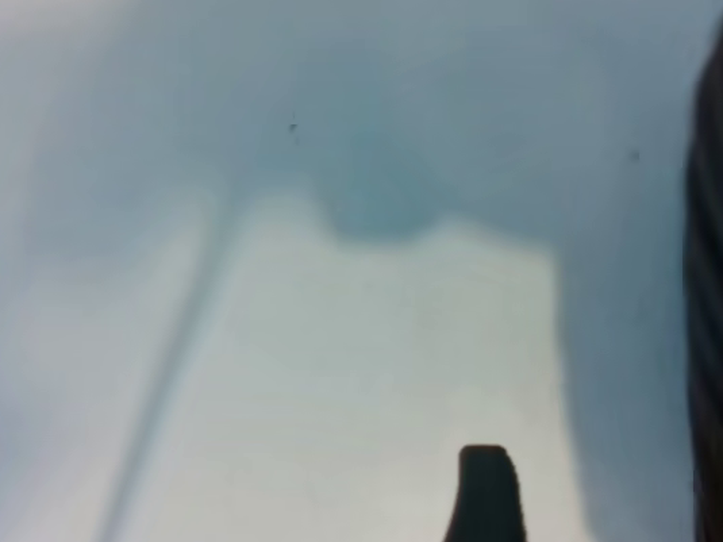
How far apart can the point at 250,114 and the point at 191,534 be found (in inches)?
5.30

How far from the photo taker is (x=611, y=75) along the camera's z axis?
21.4cm

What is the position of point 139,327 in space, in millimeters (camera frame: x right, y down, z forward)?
(-70, 18, 224)

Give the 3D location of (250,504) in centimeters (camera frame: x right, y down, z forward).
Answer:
(-3.5, 7.5, 22.7)

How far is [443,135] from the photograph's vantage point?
217mm

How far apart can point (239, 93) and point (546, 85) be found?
0.095m

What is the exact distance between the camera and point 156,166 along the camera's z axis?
0.220 m

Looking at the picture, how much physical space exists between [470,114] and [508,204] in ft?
0.101

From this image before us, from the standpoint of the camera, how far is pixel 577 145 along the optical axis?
21.6cm

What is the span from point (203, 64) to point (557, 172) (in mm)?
115

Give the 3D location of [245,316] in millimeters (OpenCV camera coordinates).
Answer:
(-37, 15, 223)

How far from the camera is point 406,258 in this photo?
0.221 m

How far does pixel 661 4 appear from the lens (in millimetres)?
212

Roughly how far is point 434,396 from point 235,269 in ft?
0.246

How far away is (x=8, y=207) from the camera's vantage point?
22.1 cm

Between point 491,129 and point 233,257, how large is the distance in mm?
91

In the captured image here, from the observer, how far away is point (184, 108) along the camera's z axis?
0.219 metres

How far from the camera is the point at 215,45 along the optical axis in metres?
0.217
